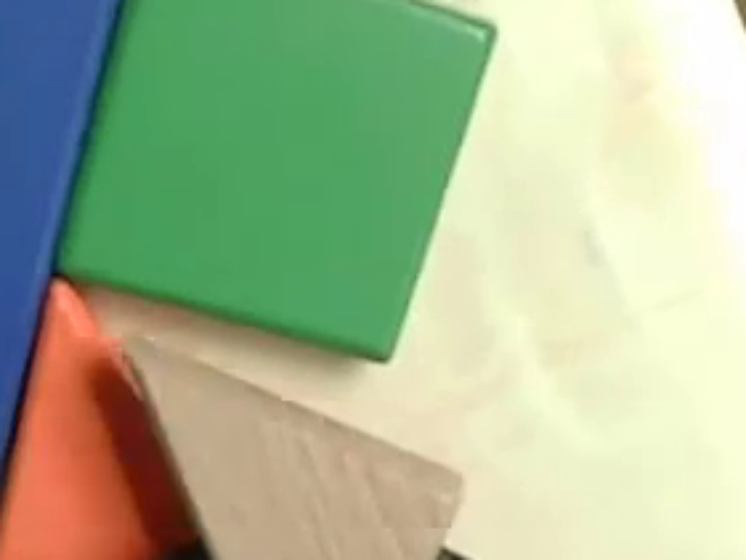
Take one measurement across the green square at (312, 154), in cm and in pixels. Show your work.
Real span ≈ 3.4 cm
Edges: (102, 89), (441, 195)
Apparent span = sqrt((441 - 102)^2 + (195 - 89)^2) = 355 px
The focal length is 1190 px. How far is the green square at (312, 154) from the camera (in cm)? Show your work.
Depth = focal length * real span / apparent span = 1190 * 3.4 / 355 = 11.4 cm
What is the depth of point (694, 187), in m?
0.13
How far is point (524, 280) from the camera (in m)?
0.13
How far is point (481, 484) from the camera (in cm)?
13.6
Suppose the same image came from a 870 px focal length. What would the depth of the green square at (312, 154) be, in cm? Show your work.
Depth = focal length * real span / apparent span = 870 * 3.4 / 355 = 8.3 cm
